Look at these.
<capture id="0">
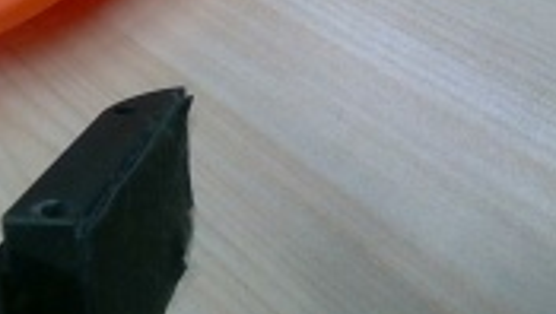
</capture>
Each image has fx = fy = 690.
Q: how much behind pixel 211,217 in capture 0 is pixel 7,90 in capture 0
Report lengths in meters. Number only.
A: 0.040
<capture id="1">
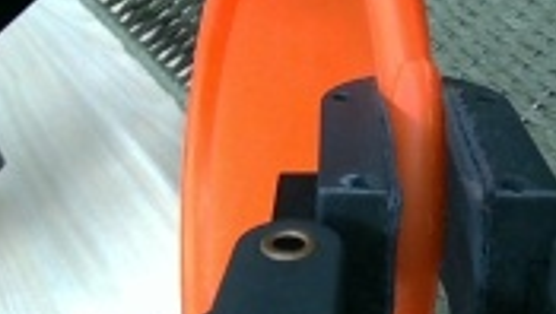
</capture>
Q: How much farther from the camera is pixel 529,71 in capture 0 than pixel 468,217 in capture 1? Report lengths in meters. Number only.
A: 0.063
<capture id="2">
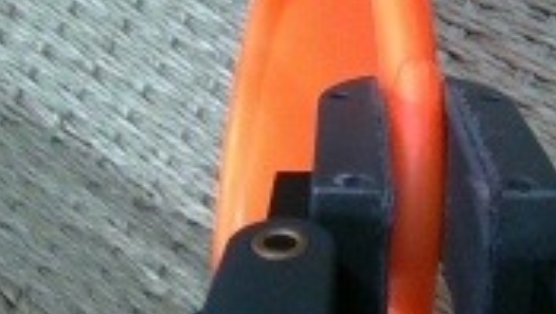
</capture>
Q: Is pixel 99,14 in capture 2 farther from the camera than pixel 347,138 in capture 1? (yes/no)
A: Yes
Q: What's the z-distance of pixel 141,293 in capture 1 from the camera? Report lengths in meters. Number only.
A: 0.424
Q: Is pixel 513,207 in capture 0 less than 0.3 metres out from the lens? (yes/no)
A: Yes
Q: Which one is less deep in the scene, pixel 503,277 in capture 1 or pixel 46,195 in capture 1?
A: pixel 503,277 in capture 1
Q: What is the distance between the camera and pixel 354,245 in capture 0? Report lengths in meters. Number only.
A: 0.139
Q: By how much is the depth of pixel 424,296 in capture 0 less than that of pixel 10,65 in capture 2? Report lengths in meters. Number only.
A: 0.162
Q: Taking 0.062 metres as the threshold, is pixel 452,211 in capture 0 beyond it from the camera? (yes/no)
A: Yes
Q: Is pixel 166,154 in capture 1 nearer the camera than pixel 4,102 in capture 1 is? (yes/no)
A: Yes
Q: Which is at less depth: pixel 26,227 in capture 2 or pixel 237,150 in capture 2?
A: pixel 237,150 in capture 2
